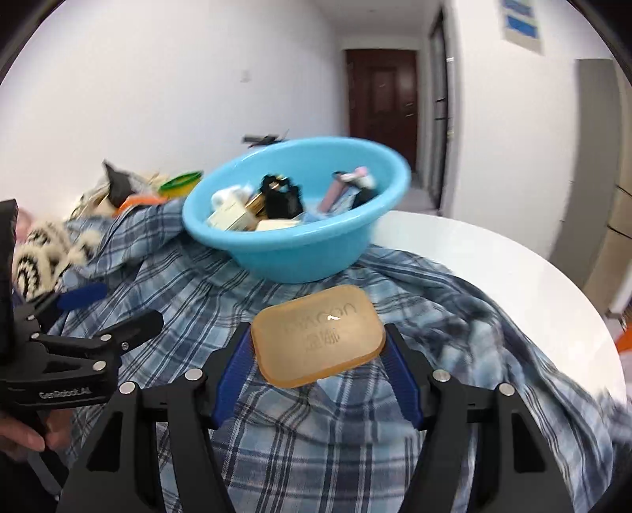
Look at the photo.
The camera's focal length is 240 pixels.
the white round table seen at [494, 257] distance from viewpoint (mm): 349
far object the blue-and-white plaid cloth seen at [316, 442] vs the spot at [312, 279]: spot at [312, 279]
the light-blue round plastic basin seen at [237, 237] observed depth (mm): 211
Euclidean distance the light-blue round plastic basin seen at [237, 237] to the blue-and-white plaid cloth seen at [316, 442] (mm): 187
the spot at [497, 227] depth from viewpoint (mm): 1317
